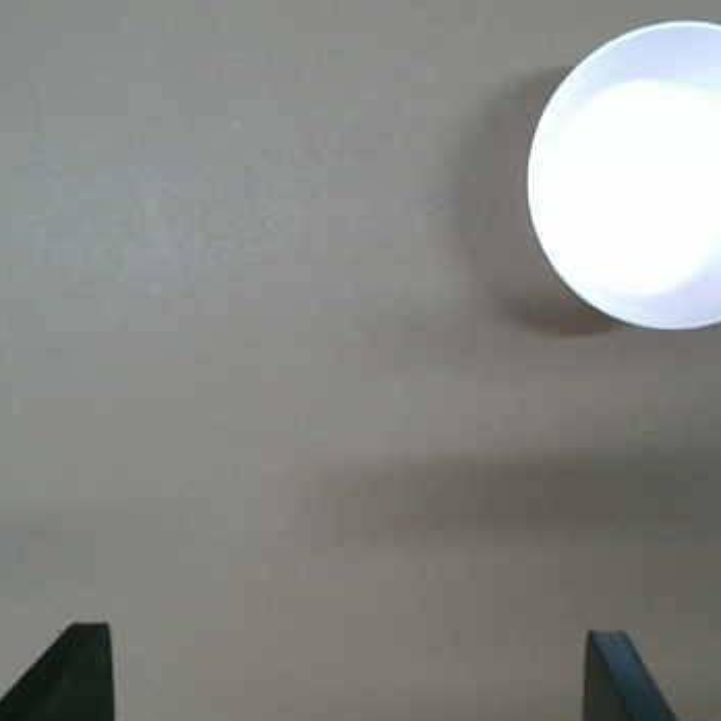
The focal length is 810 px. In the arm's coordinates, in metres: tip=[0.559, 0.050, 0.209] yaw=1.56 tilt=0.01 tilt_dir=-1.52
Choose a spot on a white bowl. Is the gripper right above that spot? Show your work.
White bowl: pixel (680, 152)
Going straight down, the gripper lands at: (385, 466)
Offset right in the image ~ 0.133 m
Offset up in the image ~ 0.140 m
Image right, in the arm's axes = (cos(yaw), sin(yaw)) = (cos(1.56), sin(1.56)) = (0.011, 1.000)
Image up, in the arm's axes = (-sin(yaw), cos(yaw)) = (-1.000, 0.011)
Move = offset right * image right + offset up * image up = 0.133 * (0.011, 1.000) + 0.140 * (-1.000, 0.011) = (-0.139, 0.135) m
Target = tip + move = (0.559, 0.050) + (-0.139, 0.135) = (0.420, 0.185) m
Distance to move = sqrt((-0.139)**2 + 0.135**2) = 0.194 m
Lined up (within 0.02 m)? 0.194 >= 0.02, so no
